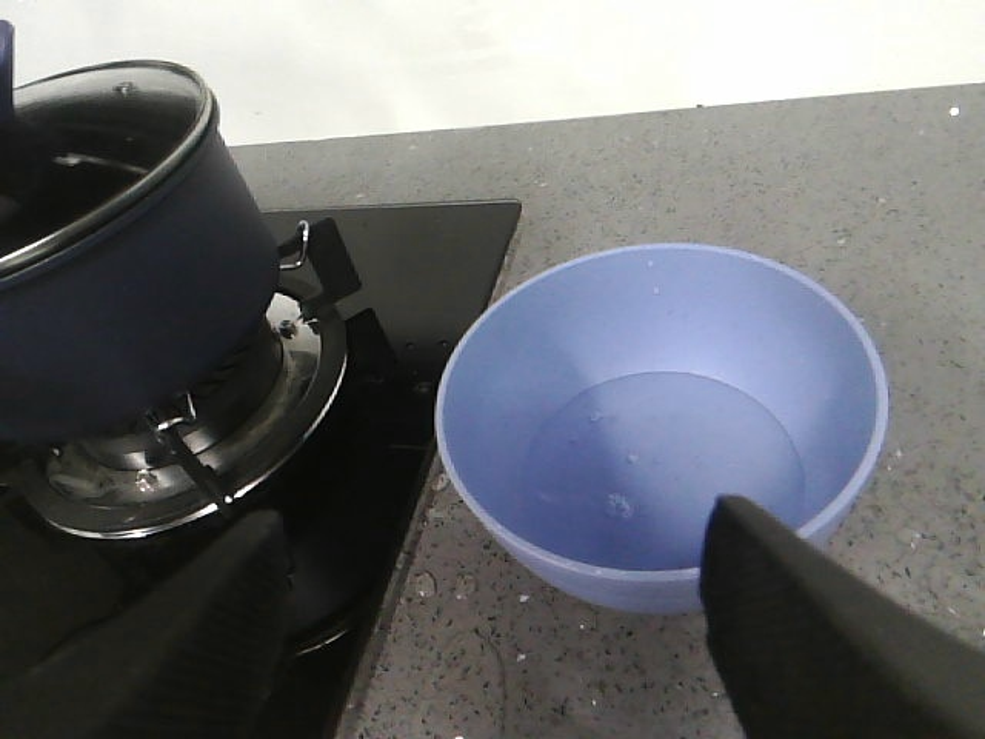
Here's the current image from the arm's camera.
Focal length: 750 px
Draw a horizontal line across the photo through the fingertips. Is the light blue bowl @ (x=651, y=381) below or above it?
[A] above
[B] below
[A] above

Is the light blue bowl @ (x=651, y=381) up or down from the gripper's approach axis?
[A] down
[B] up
[A] down

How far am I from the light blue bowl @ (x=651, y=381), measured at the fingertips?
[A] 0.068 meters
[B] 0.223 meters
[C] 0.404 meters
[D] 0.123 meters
[B] 0.223 meters

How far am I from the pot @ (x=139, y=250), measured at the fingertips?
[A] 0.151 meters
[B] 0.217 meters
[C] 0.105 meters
[B] 0.217 meters

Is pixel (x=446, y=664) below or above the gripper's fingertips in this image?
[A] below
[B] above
[A] below

